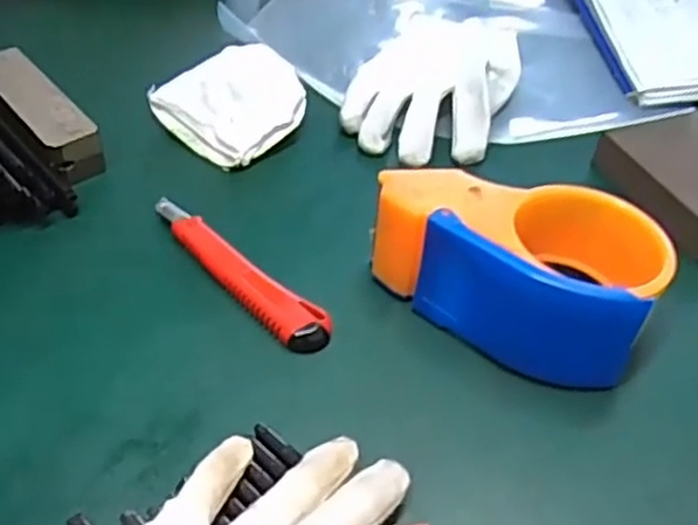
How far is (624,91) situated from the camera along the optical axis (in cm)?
54.7

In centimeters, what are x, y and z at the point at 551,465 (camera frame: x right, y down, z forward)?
(8.7, 8.8, 33.4)

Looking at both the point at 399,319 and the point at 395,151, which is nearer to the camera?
the point at 399,319

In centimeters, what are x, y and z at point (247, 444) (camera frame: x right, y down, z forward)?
(-4.2, 7.6, 32.0)

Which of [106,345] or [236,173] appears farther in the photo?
[236,173]

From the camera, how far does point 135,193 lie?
45.7 cm

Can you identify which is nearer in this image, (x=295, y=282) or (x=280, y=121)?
(x=295, y=282)

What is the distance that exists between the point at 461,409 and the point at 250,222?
169mm

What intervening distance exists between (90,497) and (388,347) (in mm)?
149

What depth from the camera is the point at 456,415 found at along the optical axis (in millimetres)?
343

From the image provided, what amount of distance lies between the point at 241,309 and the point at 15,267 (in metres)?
0.129

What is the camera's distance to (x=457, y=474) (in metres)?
0.323

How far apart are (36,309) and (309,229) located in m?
0.151

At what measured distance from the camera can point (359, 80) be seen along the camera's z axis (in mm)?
524

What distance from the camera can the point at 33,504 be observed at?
0.309 m

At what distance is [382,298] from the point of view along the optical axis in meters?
0.395

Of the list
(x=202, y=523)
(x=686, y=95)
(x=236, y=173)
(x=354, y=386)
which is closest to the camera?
(x=202, y=523)

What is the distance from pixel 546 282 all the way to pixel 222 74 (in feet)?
0.878

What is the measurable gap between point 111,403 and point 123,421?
0.012 meters

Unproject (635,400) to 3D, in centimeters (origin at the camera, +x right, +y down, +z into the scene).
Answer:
(13.3, 6.4, 36.0)

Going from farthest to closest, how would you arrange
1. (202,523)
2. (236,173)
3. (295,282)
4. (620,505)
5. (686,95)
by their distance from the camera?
(686,95) → (236,173) → (295,282) → (620,505) → (202,523)

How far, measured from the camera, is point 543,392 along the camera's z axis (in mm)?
360

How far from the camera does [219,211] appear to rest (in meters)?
0.448
